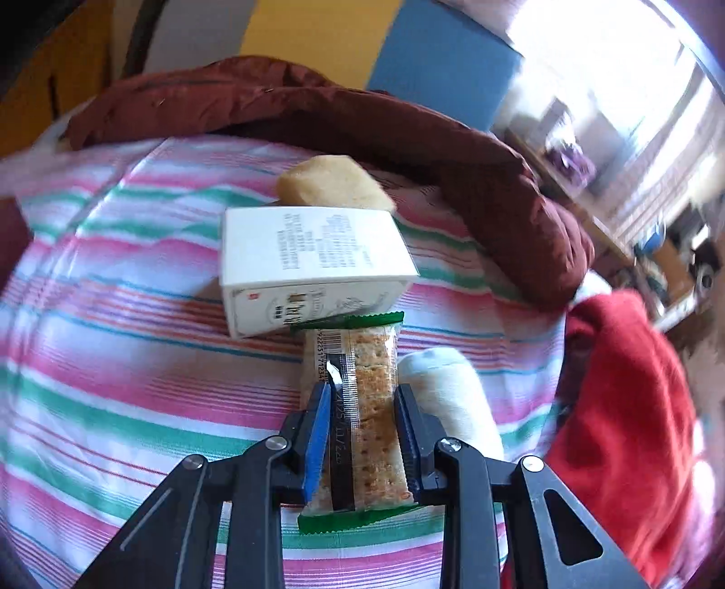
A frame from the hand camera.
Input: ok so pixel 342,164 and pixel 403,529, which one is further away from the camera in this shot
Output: pixel 342,164
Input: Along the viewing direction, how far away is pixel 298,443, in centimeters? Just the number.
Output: 7.9
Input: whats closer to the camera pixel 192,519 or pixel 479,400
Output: pixel 192,519
